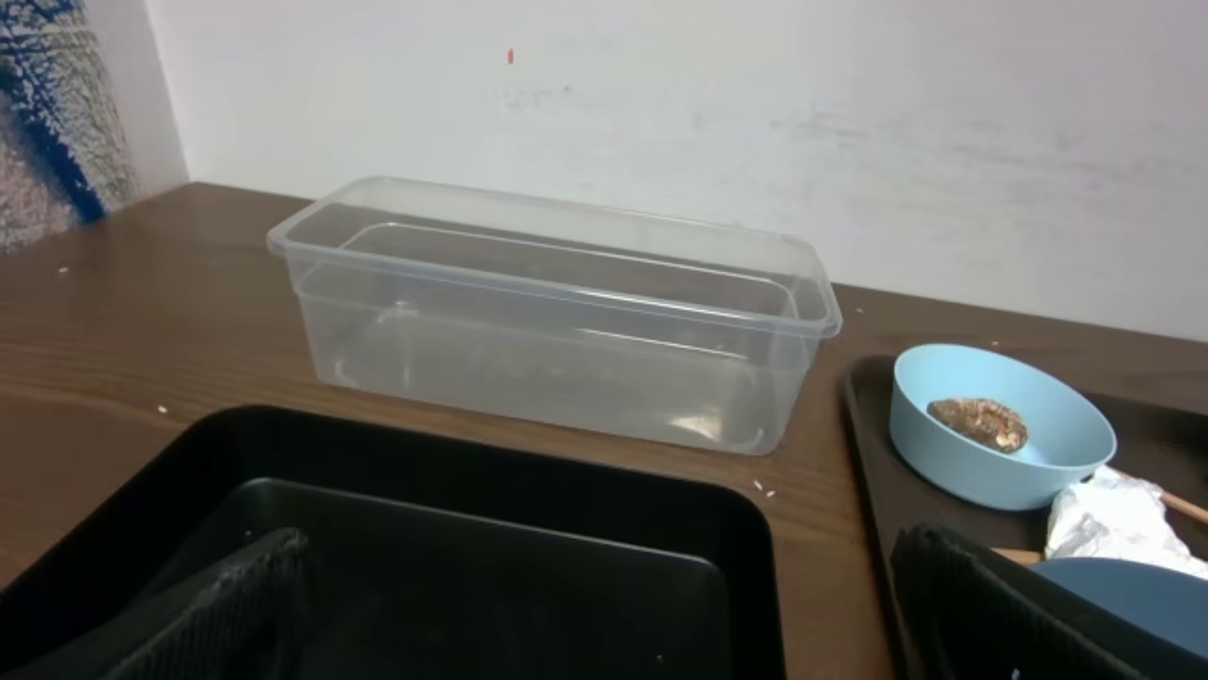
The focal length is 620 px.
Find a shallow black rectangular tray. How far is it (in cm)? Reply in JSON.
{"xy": [521, 565], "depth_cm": 28.4}
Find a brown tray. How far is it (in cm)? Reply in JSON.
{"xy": [1159, 433], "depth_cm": 43.5}
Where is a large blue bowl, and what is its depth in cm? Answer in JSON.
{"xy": [1016, 480], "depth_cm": 32.0}
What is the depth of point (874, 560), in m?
0.31
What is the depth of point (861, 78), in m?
0.51
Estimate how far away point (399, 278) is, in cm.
31.9
